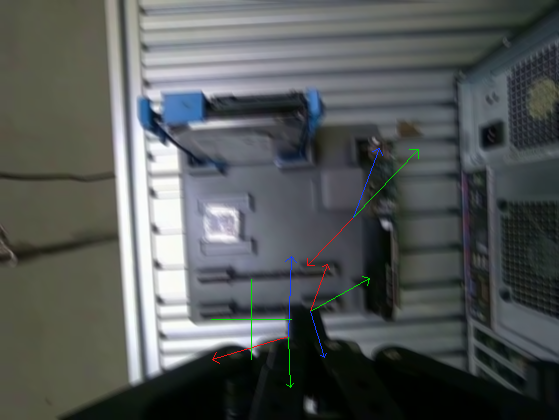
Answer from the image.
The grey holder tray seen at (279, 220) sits 0.370 meters from the camera.
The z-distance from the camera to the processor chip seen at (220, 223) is 0.359 meters.
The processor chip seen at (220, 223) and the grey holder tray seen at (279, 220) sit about 0.063 meters from each other.
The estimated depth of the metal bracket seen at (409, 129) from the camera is 0.253 meters.
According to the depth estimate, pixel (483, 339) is 0.345 meters from the camera.
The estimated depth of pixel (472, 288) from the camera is 0.358 meters.
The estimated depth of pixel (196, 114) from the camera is 0.217 meters.
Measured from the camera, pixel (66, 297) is 1.183 meters away.
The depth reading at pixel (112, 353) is 1.185 meters.
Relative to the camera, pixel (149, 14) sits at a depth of 0.374 meters.
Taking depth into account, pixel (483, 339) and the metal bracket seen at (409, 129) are 0.238 meters apart.
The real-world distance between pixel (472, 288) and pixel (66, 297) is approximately 1.268 meters.
